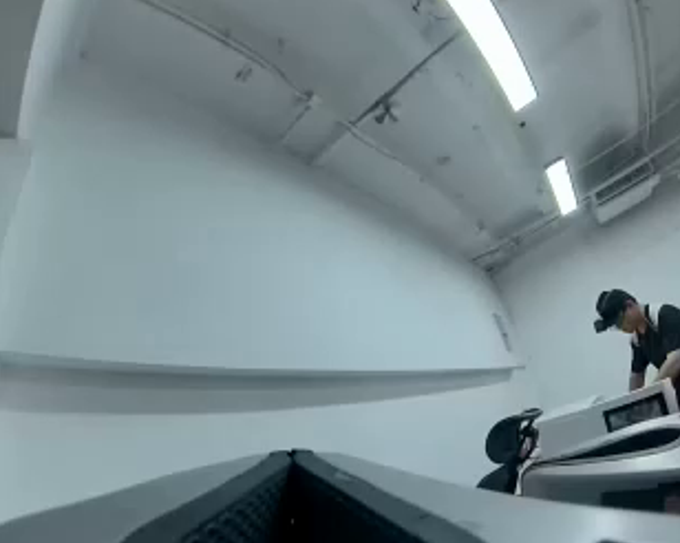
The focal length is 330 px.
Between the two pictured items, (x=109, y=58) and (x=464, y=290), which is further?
(x=464, y=290)

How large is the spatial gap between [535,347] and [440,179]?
309.1 centimetres

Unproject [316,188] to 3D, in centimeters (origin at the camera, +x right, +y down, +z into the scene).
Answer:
(-15.8, -59.8, 237.4)

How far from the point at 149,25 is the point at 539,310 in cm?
534.5

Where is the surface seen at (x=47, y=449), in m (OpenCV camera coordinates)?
(-0.867, 0.537, 0.688)

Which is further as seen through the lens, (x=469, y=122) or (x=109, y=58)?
(x=469, y=122)

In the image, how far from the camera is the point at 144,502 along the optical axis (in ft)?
0.202

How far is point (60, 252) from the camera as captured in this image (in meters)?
0.869

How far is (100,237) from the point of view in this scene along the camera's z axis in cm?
100.8

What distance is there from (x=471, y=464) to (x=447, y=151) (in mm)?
2625

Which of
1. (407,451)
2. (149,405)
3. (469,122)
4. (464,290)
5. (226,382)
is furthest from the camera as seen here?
(464,290)

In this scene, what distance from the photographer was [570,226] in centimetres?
438.5

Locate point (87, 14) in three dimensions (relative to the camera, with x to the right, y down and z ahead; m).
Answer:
(-1.112, -1.248, 1.077)

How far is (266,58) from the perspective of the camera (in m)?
1.756

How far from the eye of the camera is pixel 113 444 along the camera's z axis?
0.849 meters

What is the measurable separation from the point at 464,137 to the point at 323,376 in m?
2.232

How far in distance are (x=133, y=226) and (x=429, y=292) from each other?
2.438 m

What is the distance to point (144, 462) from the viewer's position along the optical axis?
0.896 metres

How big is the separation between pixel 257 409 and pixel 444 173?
2.583m

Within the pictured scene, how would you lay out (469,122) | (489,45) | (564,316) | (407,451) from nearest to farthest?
(489,45) → (407,451) → (469,122) → (564,316)

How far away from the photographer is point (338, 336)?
173.7 cm

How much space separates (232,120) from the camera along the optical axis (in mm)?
1994

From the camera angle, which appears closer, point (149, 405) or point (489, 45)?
point (149, 405)
